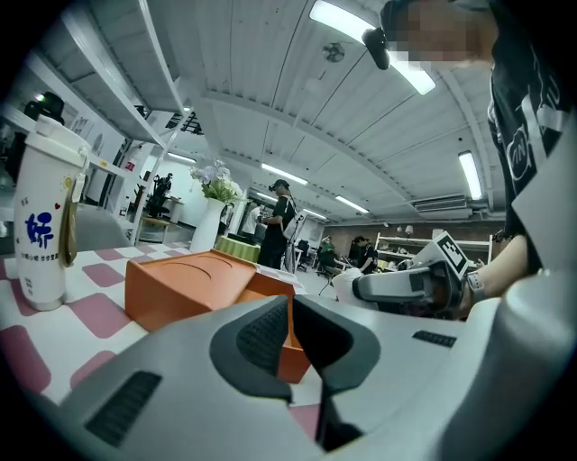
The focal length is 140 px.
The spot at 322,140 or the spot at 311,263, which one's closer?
the spot at 322,140
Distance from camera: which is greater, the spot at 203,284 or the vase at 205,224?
the vase at 205,224
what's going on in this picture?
a fisheye view from a gripper shows an orange box, a bottle and flowers on a checkered tabletop, with people in a large workshop-like room behind.
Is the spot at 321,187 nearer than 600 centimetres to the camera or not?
yes
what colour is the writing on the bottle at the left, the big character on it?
dark blue
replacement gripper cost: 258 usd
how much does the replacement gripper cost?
258 usd
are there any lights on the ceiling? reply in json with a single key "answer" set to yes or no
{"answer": "yes"}
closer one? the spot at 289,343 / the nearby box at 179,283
the nearby box at 179,283
